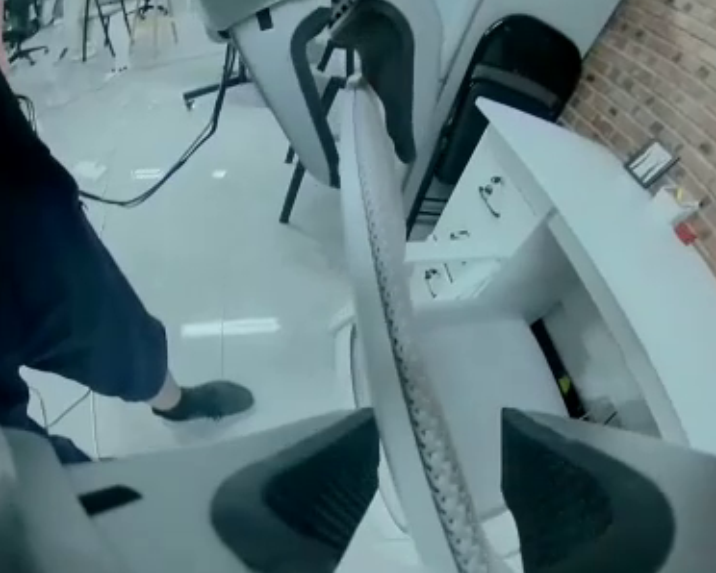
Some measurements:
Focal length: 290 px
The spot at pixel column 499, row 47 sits 630 millimeters from the camera.
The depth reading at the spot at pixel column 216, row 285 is 1005 millimeters.
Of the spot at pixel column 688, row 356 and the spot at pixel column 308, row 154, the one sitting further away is the spot at pixel column 688, row 356.
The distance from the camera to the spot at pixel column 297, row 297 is 1038 millimeters.
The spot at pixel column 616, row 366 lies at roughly 641 millimeters from the camera.
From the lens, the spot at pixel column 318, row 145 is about 146 millimeters away.
